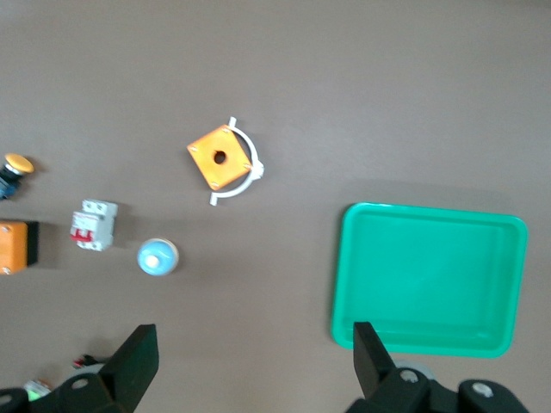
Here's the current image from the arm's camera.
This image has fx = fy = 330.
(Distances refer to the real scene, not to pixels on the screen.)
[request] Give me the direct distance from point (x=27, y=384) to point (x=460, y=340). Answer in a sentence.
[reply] The actual distance between point (x=27, y=384) and point (x=460, y=340) is close to 0.792 metres.
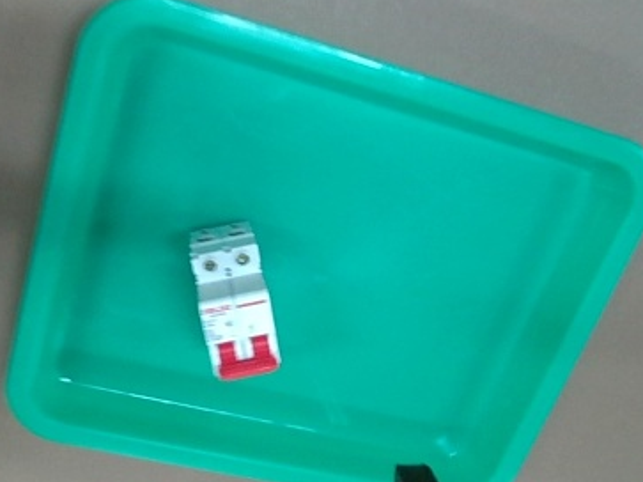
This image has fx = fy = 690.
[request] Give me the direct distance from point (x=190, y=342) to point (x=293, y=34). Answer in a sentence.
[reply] The actual distance between point (x=190, y=342) and point (x=293, y=34) is close to 0.193 metres.
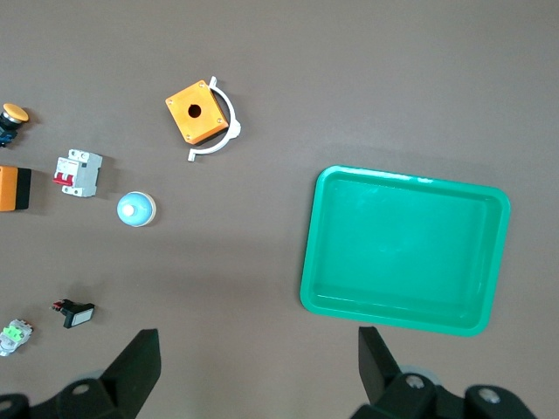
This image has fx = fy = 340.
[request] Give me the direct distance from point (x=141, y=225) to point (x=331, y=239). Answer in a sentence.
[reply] The actual distance between point (x=141, y=225) and point (x=331, y=239) is close to 0.347 metres.
